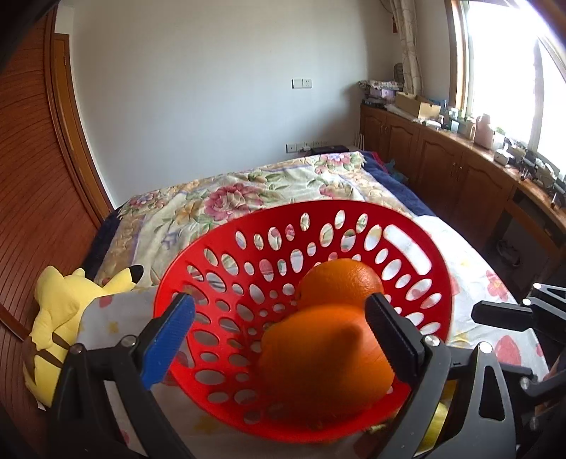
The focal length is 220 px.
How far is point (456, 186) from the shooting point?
1.012 metres

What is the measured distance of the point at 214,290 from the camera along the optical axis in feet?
0.687

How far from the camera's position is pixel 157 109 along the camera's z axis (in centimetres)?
132.9

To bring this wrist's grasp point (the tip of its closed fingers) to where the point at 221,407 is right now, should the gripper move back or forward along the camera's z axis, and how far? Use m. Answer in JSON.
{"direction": "back", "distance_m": 0.033}

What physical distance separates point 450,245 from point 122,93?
2112 millimetres

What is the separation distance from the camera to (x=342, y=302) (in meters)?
0.173

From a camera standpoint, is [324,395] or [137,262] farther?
[137,262]

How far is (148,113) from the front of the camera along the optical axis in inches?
52.03

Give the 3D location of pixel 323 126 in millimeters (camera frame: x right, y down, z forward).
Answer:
(389, -1000, 1814)

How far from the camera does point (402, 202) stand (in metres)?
0.860

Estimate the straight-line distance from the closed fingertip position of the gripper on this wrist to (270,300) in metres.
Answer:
0.130

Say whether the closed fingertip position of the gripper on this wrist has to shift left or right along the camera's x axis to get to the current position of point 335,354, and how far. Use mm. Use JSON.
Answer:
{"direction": "right", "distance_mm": 31}

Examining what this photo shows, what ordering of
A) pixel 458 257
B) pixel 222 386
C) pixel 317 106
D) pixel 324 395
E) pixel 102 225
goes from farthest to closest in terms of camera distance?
pixel 317 106, pixel 102 225, pixel 458 257, pixel 222 386, pixel 324 395

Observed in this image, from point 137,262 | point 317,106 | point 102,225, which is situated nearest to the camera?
point 137,262

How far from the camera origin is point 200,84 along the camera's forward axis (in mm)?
1318

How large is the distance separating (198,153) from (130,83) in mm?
926

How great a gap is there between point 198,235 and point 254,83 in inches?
54.49

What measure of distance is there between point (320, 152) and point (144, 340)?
2010mm

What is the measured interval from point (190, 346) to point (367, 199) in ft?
2.938

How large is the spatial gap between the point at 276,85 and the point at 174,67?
2.788 ft

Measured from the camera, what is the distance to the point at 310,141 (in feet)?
6.186

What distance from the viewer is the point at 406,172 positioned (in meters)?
1.462

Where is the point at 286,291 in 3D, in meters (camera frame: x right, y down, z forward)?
(0.006, 0.071, 0.262)

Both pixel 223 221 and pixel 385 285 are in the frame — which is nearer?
pixel 385 285

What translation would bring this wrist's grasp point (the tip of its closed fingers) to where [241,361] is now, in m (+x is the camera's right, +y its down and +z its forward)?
(-0.036, 0.082, 0.043)

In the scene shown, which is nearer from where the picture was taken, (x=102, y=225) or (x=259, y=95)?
(x=102, y=225)

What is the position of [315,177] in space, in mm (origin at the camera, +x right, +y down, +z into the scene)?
(168, -282, 1049)
